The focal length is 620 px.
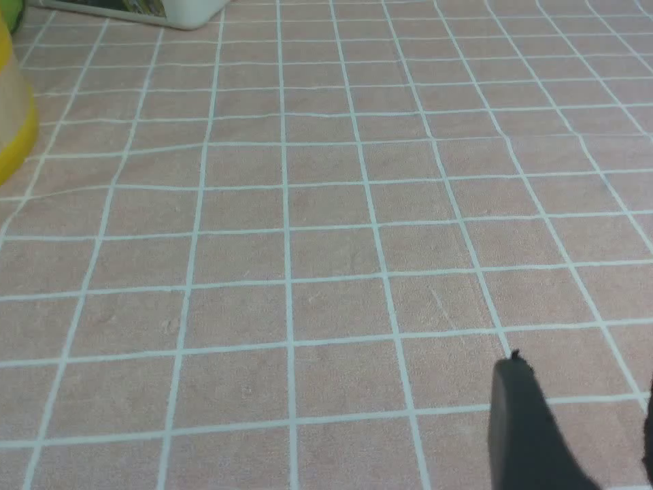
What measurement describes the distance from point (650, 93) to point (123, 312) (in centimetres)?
39.3

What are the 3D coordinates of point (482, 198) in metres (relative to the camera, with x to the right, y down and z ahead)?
(0.091, -0.027, 0.357)

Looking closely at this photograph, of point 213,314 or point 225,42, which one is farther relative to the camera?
point 225,42

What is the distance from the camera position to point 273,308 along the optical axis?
29.5 centimetres

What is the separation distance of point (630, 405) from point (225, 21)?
44.8cm

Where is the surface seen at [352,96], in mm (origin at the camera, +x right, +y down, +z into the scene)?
(19, -107, 447)

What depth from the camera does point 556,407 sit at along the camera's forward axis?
0.252 meters

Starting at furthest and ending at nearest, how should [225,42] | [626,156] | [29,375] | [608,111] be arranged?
1. [225,42]
2. [608,111]
3. [626,156]
4. [29,375]

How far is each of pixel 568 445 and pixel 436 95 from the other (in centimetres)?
28.1

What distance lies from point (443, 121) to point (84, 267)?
0.810 ft

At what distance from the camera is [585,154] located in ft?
1.278

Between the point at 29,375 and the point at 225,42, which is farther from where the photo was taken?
the point at 225,42

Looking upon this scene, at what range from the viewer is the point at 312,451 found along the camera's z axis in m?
0.239

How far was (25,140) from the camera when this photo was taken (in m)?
0.388

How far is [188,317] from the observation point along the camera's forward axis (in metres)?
0.292

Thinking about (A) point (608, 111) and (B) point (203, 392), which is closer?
(B) point (203, 392)

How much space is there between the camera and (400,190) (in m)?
0.364

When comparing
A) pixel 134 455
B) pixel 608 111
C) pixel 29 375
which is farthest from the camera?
pixel 608 111

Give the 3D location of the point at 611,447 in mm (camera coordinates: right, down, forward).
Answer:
(112, 80, 238)

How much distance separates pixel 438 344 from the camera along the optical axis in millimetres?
277

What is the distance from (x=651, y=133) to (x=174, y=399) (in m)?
0.347

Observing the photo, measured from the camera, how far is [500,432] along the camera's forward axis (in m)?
0.088

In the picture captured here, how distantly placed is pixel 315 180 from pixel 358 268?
0.263ft
